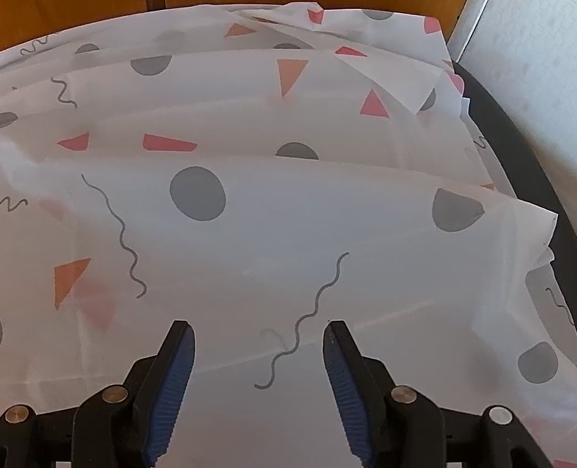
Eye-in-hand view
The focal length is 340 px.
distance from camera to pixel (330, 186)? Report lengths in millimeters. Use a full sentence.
In this image, the depth of pixel (330, 186) is roughly 168 mm.
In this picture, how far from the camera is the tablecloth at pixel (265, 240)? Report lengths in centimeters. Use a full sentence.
The distance between the lens and the tablecloth at pixel (265, 240) is 18.0 cm.
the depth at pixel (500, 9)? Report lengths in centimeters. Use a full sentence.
Pixel (500, 9) has a depth from the camera of 30.3 cm.
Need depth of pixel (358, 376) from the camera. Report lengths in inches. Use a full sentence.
Pixel (358, 376) sits 3.3 in from the camera.
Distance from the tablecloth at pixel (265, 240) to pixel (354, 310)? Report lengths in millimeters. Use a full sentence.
The actual distance between pixel (354, 310) and the tablecloth at pixel (265, 240) is close to 61 mm.
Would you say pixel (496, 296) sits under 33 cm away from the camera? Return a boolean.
True
